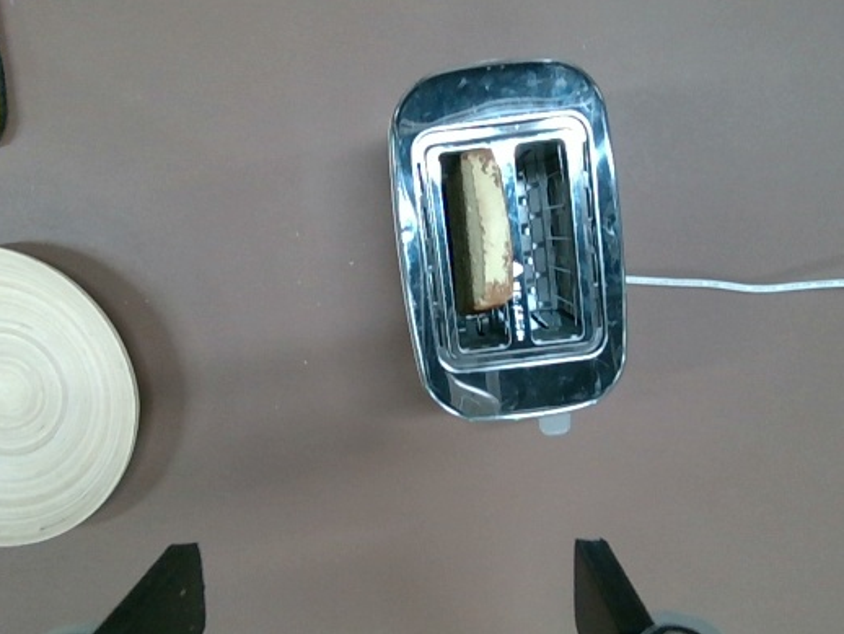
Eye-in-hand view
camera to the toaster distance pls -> 43.5 centimeters
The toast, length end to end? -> 10.1 centimeters
